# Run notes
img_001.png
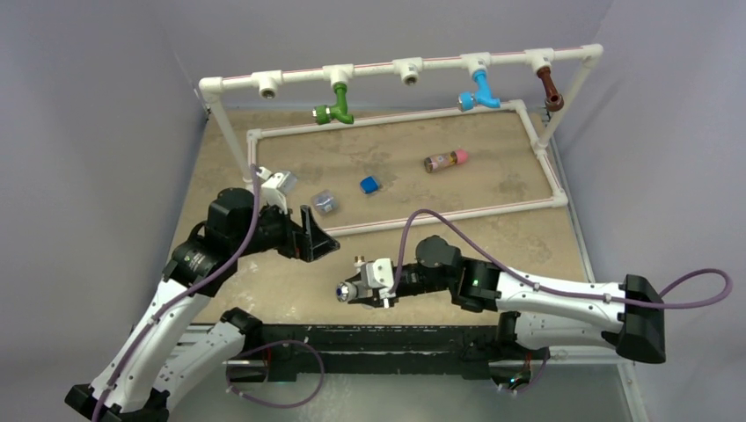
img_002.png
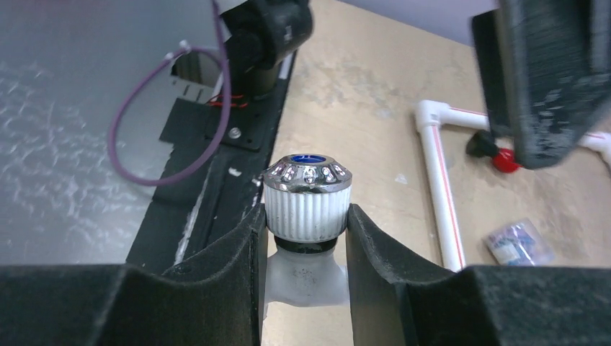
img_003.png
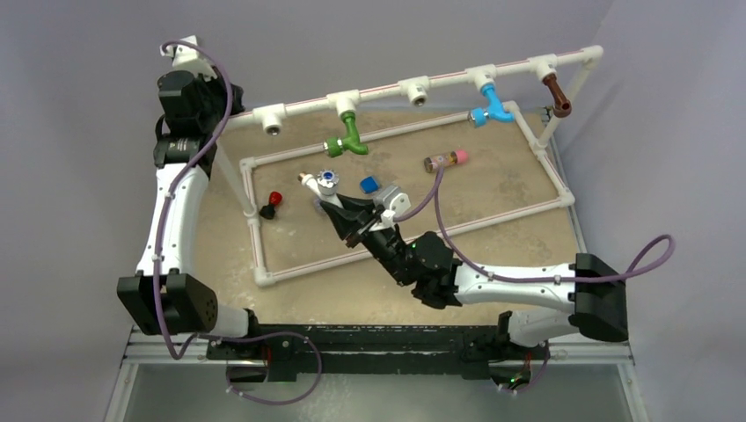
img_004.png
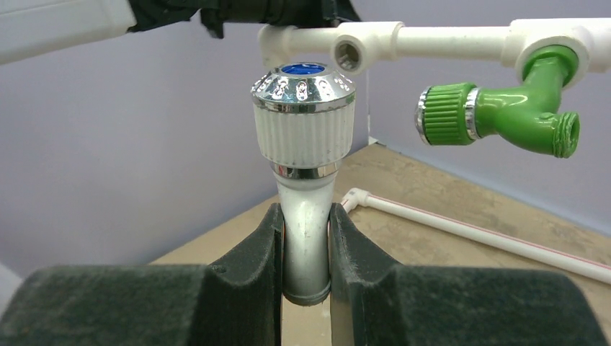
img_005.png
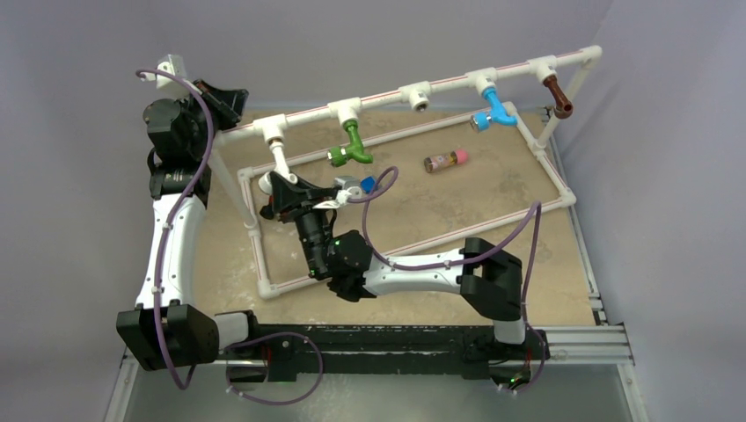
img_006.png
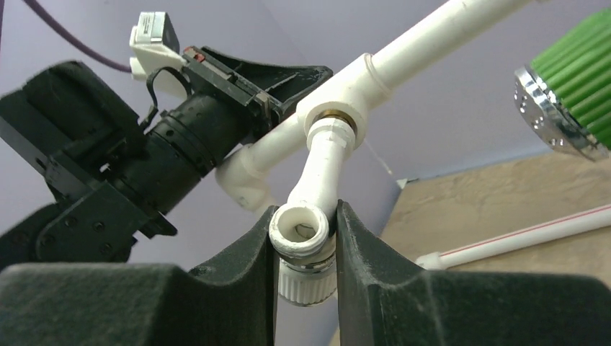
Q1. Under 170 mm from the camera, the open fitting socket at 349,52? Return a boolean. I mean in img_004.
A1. False

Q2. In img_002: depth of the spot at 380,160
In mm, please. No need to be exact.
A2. Somewhere near 435 mm.

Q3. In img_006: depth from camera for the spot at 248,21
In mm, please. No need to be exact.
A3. Depth: 682 mm.

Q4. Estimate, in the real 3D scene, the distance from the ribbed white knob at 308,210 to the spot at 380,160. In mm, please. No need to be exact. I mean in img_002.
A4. About 330 mm, straight-line.

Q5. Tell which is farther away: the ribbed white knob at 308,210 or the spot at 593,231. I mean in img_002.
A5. My answer is the spot at 593,231.

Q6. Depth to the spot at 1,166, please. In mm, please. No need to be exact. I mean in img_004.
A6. I'd estimate 454 mm.

